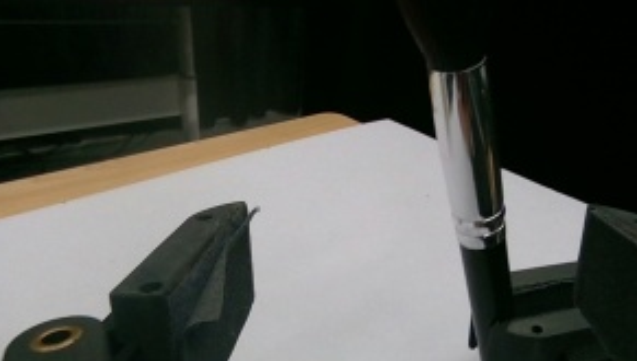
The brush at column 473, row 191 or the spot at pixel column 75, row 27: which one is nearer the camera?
brush at column 473, row 191
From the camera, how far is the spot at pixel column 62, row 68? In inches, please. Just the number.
64.8
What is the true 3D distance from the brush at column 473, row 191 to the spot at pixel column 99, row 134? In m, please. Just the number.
2.210
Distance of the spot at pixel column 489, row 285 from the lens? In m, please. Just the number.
0.122
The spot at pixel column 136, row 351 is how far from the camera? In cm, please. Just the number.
6.8
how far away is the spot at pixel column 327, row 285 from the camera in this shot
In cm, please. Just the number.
33.0
